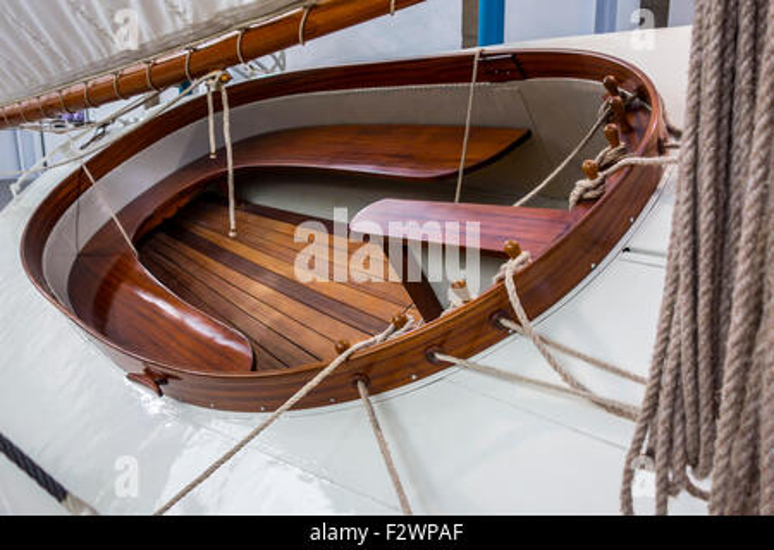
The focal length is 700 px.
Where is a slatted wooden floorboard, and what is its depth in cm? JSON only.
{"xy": [270, 282], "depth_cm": 225.1}
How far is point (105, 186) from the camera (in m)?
2.74
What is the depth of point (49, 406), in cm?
171.8
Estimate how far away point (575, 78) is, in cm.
190.6
